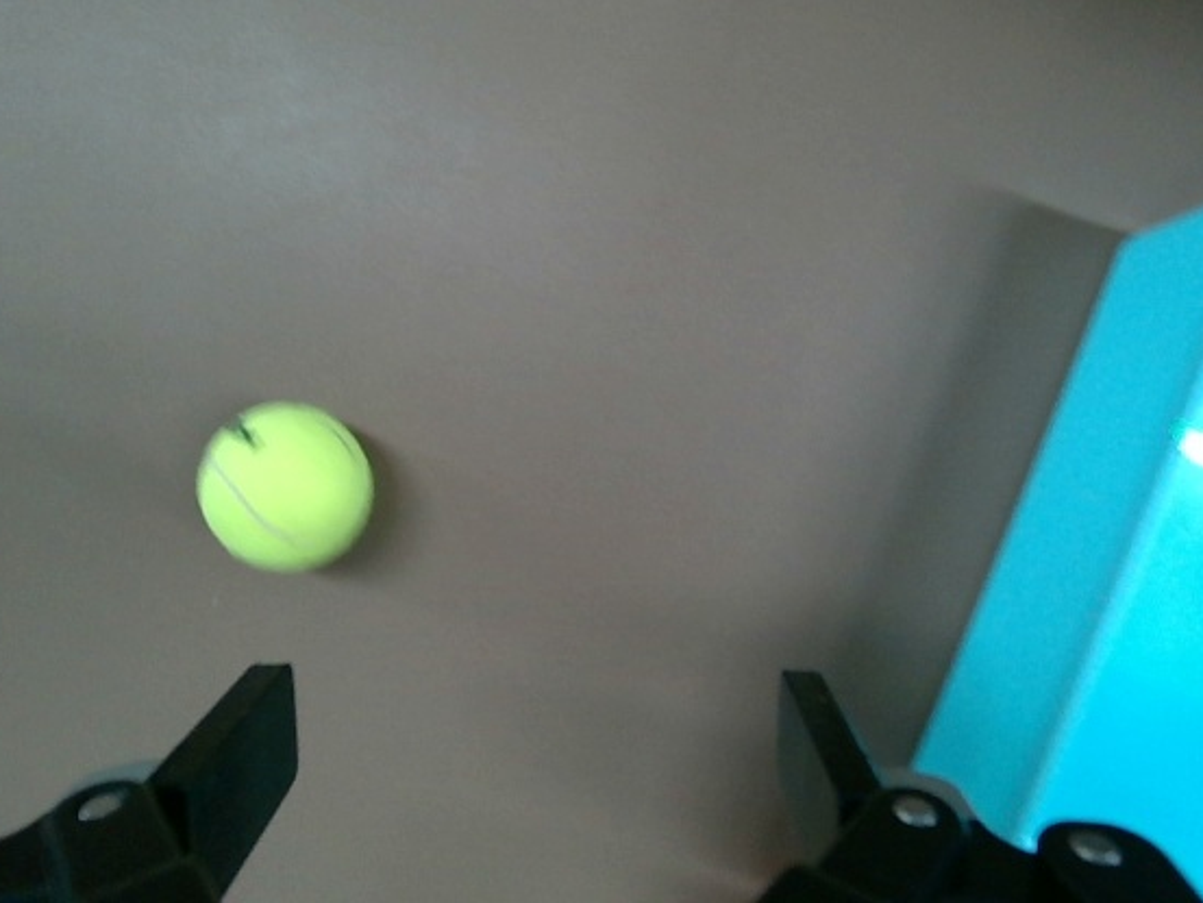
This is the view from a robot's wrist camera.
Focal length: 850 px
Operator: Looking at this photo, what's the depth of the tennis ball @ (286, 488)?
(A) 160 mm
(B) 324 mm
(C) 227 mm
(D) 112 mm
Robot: B
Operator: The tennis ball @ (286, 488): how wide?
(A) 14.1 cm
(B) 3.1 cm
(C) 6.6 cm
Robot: C
